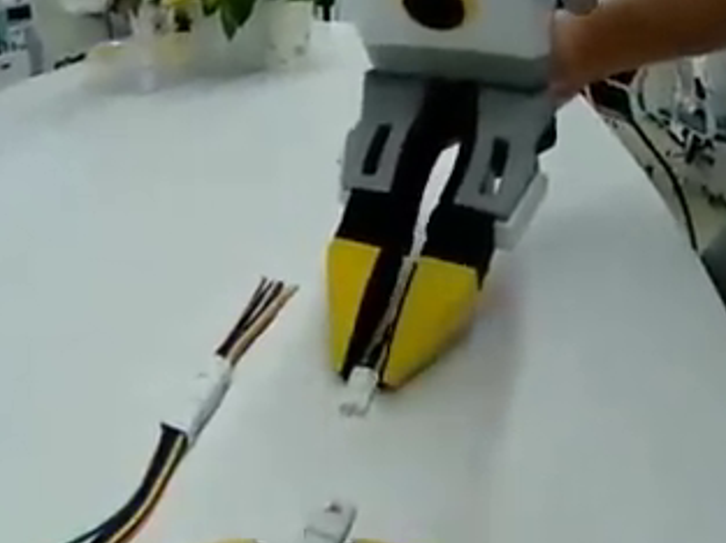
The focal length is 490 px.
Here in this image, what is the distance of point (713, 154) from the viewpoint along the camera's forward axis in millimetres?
2751

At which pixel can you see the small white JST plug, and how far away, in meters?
[321,541], 0.118 meters

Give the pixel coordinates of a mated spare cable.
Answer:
(182, 437)

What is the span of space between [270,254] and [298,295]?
0.039 meters

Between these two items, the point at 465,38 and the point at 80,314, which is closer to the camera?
the point at 465,38

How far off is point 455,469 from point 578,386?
0.070 m

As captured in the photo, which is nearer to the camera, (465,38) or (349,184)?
(465,38)

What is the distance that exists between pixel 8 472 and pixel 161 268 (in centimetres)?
13.0

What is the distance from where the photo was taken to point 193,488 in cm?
13.2

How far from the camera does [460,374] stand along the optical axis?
183 mm

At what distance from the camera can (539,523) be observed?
0.129 m

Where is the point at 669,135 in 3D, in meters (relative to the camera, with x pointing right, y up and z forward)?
(2.443, 1.116, 3.224)

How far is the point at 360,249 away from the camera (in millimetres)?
180

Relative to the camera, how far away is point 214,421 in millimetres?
156

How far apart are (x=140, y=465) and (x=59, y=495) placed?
3.0cm

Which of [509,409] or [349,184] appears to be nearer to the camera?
[509,409]

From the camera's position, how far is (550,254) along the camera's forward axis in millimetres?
271

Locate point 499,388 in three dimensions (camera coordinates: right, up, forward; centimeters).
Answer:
(5.3, -4.4, 17.8)

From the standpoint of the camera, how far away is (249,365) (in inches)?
7.09
